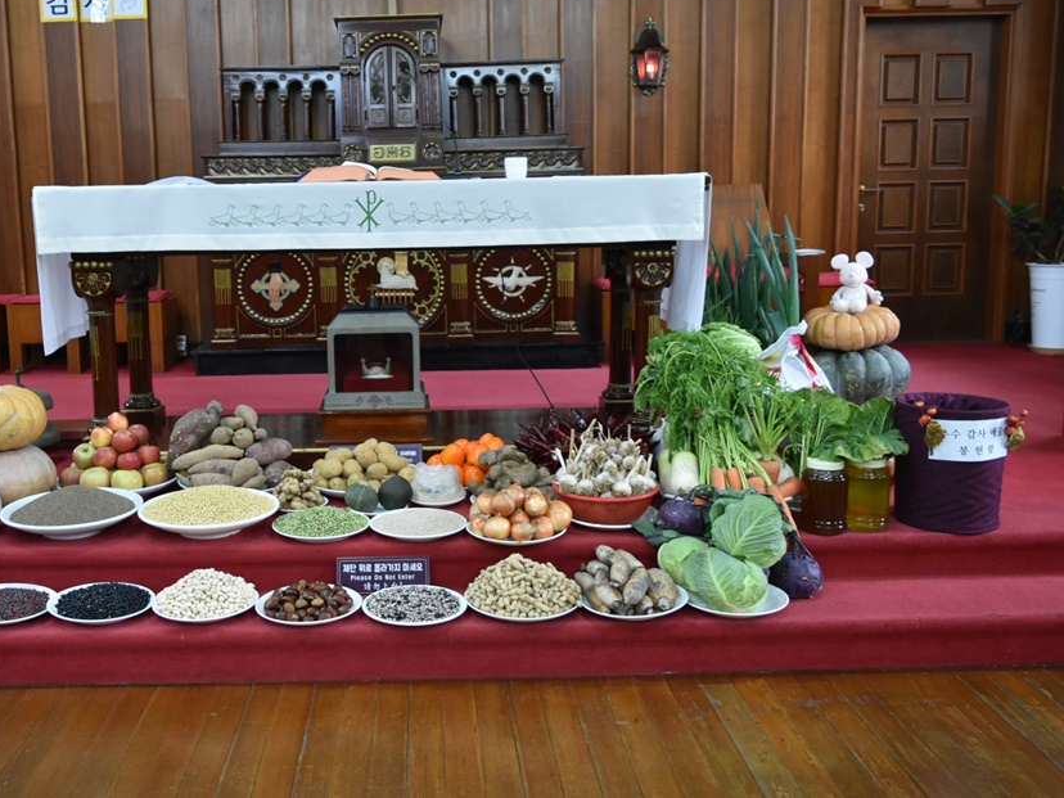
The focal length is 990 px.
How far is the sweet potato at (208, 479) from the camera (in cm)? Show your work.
Endpoints: (183, 480), (231, 478)
True size ≈ 15.7 cm
Size in the image = √((231 − 183)² + (480 − 478)²) = 48 px
Distance = focal length × true size ÷ size in the image = 990 × 15.7 ÷ 48 = 323.8 cm
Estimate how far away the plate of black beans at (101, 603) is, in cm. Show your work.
Endpoints: (50, 603), (152, 603)
True size ≈ 25.4 cm
Size in the image = 152 − 50 = 102 px
Distance = focal length × true size ÷ size in the image = 990 × 25.4 ÷ 102 = 246.5 cm
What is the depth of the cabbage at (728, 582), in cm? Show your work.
Endpoints: (682, 564), (766, 597)
True size ≈ 22.2 cm
Size in the image = √((766 − 682)² + (597 − 564)²) = 90 px
Distance = focal length × true size ÷ size in the image = 990 × 22.2 ÷ 90 = 244.2 cm
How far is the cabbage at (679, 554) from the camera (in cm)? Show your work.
Endpoints: (705, 542), (675, 583)
True size ≈ 12.4 cm
Size in the image = √((705 − 675)² + (583 − 542)²) = 51 px
Distance = focal length × true size ÷ size in the image = 990 × 12.4 ÷ 51 = 240.7 cm
